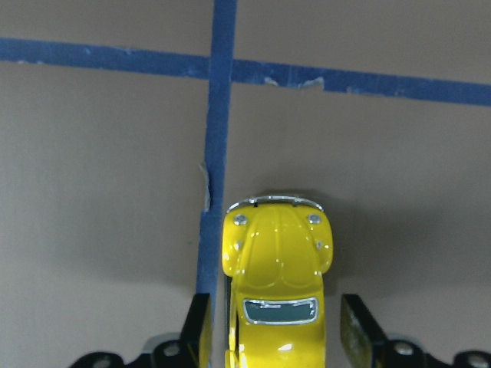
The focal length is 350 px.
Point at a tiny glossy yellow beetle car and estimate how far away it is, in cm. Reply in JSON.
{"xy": [277, 241], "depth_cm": 14.6}
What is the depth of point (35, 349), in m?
0.17
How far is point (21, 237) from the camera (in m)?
0.17
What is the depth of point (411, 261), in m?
0.18
